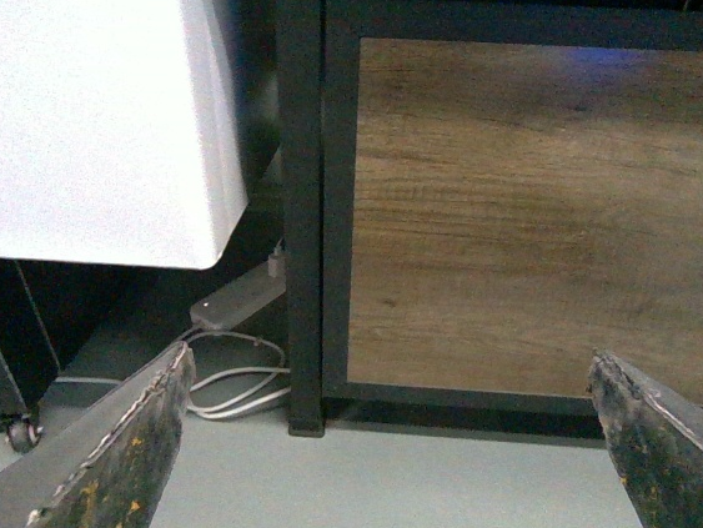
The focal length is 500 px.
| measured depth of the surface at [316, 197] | 481 millimeters. |
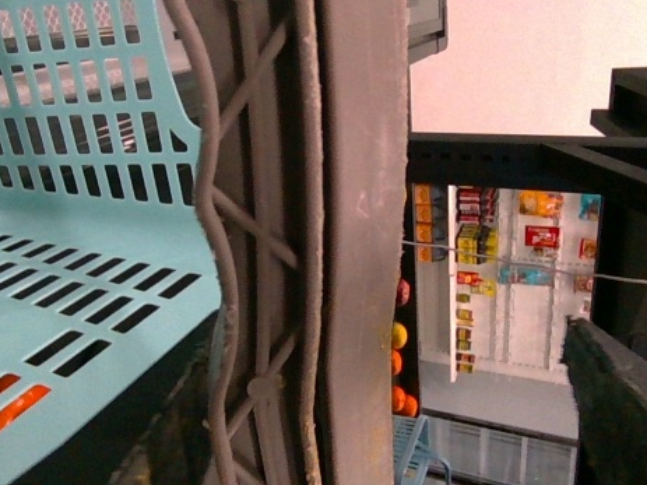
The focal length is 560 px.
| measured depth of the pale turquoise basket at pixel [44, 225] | 329 millimeters. |
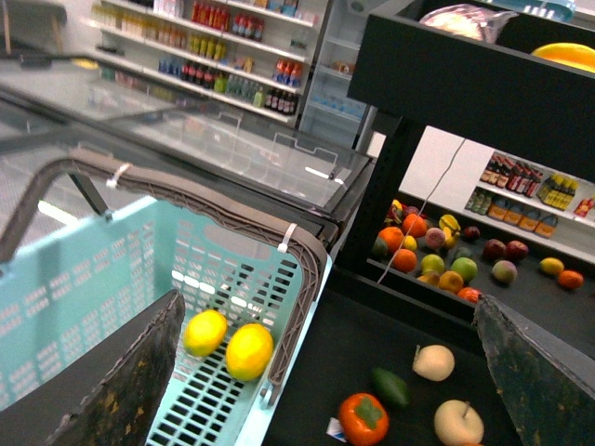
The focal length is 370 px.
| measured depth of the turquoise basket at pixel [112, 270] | 471 millimeters. |
